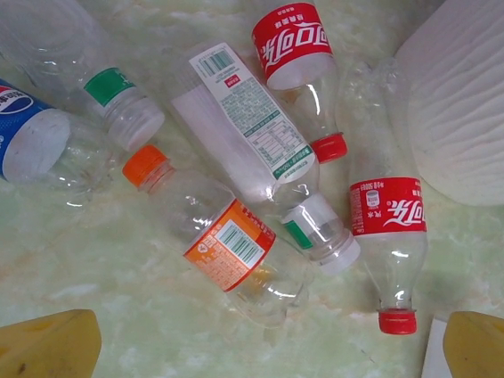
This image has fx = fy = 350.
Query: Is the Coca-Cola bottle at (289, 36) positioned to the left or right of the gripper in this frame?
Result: My answer: right.
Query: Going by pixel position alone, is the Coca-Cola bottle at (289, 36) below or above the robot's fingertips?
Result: The Coca-Cola bottle at (289, 36) appears above the robot's fingertips in the photo.
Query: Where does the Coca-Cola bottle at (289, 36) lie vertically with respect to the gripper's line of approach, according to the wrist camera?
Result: Looks like 48 millimetres up.
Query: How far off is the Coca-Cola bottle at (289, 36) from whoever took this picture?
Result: Roughly 281 millimetres from the viewpoint.
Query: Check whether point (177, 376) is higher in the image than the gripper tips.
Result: No.
